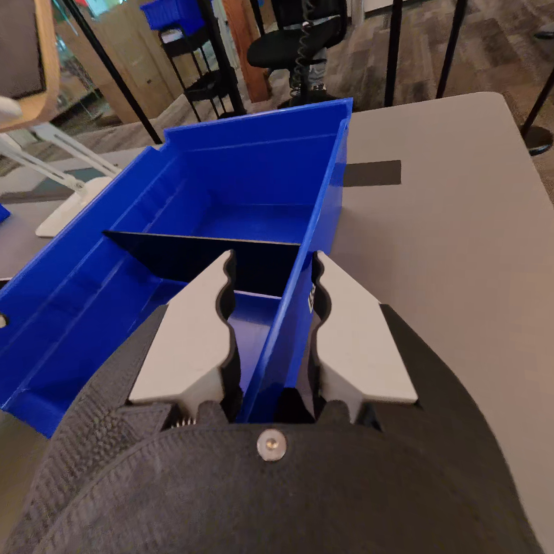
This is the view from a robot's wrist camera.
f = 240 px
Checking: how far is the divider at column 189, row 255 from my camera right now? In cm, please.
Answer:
approximately 21.0 cm
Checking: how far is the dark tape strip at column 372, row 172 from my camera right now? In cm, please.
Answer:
approximately 30.0 cm
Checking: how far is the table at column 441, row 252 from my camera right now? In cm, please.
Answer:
approximately 21.5 cm
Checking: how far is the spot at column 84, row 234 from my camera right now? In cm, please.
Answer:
approximately 21.3 cm
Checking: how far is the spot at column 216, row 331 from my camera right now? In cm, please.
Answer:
approximately 8.0 cm
